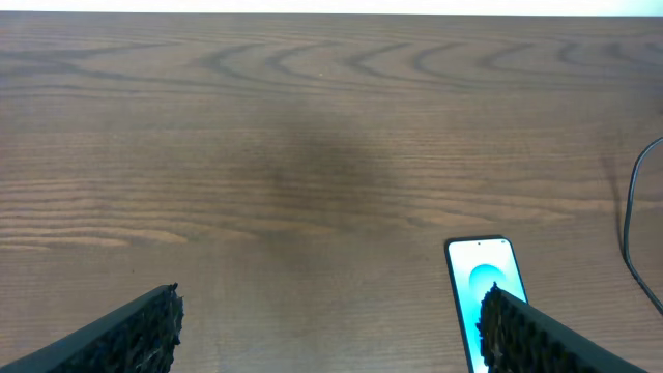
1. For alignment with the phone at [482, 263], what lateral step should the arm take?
Right: 160 millimeters
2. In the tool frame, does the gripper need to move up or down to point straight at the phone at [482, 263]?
Down
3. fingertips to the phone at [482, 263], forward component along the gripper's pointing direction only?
218 millimeters
